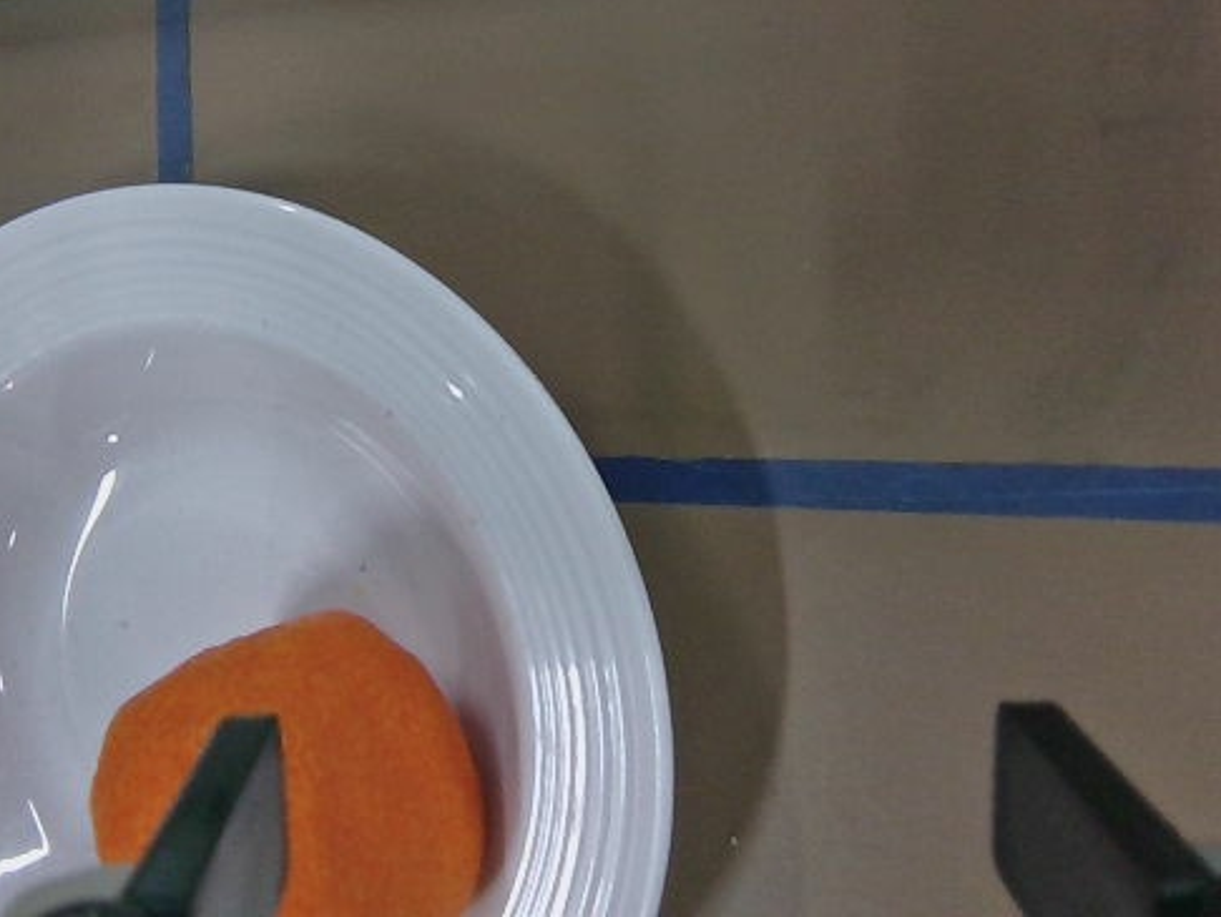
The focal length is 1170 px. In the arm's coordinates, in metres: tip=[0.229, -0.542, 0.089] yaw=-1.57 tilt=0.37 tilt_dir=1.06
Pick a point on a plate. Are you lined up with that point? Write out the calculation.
Plate: pixel (174, 415)
Going straight down, the gripper lands at: (737, 620)
Gap right in the picture ≈ -0.123 m
Gap up in the picture ≈ 0.044 m
Picture right, in the arm's axes = (cos(yaw), sin(yaw)) = (cos(-1.57), sin(-1.57)) = (0.001, -1.000)
Picture up, in the arm's axes = (-sin(yaw), cos(yaw)) = (1.000, 0.001)
Move = gap right × picture right + gap up × picture up = -0.123 × (0.001, -1.000) + 0.044 × (1.000, 0.001) = (0.044, 0.123) m
Goal = tip + move = (0.229, -0.542) + (0.044, 0.123) = (0.273, -0.419) m
Length of the move = √(0.044² + 0.123²) = 0.131 m
Lined up (within 0.02 m)? 0.131 ≥ 0.02, so no
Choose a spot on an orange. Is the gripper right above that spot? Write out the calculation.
Orange: pixel (380, 780)
Going straight down, the gripper lands at: (737, 620)
Gap right in the picture ≈ -0.057 m
Gap up in the picture ≈ -0.022 m
Picture right, in the arm's axes = (cos(yaw), sin(yaw)) = (cos(-1.57), sin(-1.57)) = (0.001, -1.000)
Picture up, in the arm's axes = (-sin(yaw), cos(yaw)) = (1.000, 0.001)
Move = gap right × picture right + gap up × picture up = -0.057 × (0.001, -1.000) + (-0.022) × (1.000, 0.001) = (-0.022, 0.057) m
Goal = tip + move = (0.229, -0.542) + (-0.022, 0.057) = (0.207, -0.485) m
Length of the move = √((-0.022)² + 0.057²) = 0.061 m
Lined up (within 0.02 m)? 0.061 ≥ 0.02, so no
